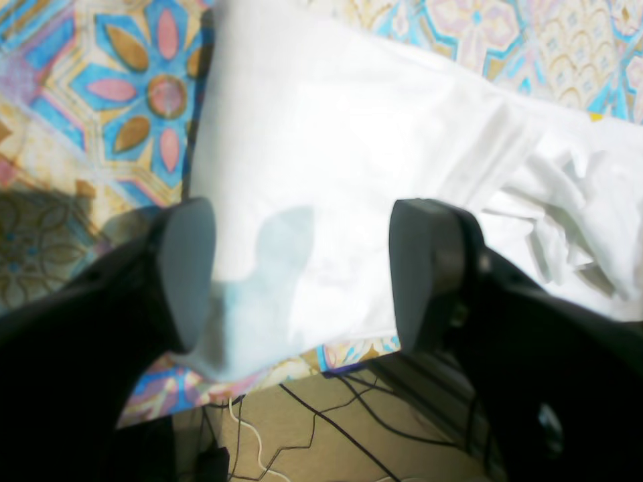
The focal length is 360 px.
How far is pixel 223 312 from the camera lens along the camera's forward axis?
0.562 ft

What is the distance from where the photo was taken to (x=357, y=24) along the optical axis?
0.192m

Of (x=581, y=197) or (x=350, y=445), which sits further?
(x=350, y=445)

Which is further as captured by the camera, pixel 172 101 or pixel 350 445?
pixel 350 445

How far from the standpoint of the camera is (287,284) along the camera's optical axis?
0.187m

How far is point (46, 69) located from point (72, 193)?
0.152 ft

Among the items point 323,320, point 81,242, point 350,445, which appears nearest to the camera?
point 81,242

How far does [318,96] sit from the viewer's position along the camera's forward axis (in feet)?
0.569

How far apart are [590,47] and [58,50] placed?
375 millimetres

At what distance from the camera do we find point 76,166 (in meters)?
0.145

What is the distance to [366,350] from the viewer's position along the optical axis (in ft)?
0.787

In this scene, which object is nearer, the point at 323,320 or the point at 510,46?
the point at 323,320

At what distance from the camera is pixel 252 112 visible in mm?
161

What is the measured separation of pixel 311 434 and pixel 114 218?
1376mm

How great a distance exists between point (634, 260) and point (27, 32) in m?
0.474

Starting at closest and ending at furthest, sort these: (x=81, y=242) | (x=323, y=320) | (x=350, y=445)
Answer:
(x=81, y=242)
(x=323, y=320)
(x=350, y=445)

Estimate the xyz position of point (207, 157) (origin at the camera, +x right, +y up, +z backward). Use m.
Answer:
(-0.052, 0.038, -0.163)

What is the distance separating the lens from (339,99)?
0.588 ft

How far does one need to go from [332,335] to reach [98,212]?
134 mm

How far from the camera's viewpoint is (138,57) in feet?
0.482

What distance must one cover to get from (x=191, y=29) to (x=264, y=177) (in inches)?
2.72

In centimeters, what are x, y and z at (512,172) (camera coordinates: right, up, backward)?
(12.8, 4.6, -24.7)

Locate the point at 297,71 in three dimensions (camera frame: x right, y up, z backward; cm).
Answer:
(-1.1, 7.6, -16.4)
